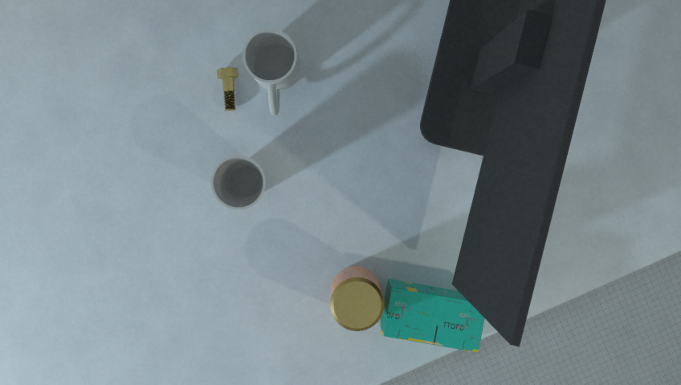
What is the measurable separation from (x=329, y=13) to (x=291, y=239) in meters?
0.31

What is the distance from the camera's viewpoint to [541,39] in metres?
0.80

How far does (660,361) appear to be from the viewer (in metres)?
1.78

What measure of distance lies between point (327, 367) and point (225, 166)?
12.31 inches

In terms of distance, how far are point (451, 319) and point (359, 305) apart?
0.13 meters

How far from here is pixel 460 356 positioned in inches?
70.05

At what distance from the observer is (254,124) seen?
1084 mm

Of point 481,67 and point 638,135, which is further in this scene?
point 638,135

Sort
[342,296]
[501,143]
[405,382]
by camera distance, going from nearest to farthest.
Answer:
[501,143] < [342,296] < [405,382]

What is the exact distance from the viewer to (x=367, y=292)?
3.177ft

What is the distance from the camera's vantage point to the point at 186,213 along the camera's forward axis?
108.7 cm

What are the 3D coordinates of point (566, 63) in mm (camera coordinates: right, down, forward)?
(199, -113, 702)

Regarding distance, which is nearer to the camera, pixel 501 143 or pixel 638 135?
pixel 501 143

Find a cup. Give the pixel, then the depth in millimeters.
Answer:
(238, 182), 1082 millimeters

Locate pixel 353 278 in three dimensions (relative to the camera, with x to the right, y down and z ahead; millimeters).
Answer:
(16, 105, 971)

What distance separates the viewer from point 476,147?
1.07m

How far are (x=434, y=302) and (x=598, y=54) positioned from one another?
40.7cm

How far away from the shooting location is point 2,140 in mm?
1084

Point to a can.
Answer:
(356, 298)
